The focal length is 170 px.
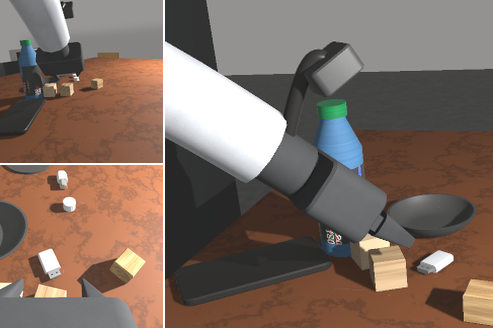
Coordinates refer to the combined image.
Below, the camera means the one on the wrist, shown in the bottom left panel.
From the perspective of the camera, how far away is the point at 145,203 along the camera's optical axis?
0.938 feet

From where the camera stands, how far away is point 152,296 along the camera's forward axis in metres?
0.209

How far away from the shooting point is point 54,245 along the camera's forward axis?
9.20 inches

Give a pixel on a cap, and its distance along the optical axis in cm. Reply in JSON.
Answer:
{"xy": [69, 204], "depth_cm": 25.7}

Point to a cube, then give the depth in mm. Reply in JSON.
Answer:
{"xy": [127, 265], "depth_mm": 197}

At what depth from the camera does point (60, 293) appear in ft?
0.566

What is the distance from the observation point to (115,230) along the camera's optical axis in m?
0.254

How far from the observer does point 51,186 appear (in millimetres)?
290

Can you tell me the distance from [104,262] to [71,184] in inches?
6.08

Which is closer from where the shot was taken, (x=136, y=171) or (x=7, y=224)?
(x=7, y=224)

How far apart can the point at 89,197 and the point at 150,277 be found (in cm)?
15.8

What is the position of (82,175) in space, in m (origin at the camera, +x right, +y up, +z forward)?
(0.002, 0.128, 0.309)

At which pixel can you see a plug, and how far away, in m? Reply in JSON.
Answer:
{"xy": [50, 263], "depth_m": 0.210}

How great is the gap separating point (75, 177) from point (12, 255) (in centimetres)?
17.7

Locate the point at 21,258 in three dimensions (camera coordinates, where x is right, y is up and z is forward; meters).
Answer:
(-0.079, -0.016, 0.220)

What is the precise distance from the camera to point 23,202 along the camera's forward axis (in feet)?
0.878

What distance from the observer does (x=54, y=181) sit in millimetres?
296

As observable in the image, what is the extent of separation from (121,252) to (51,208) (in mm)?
126
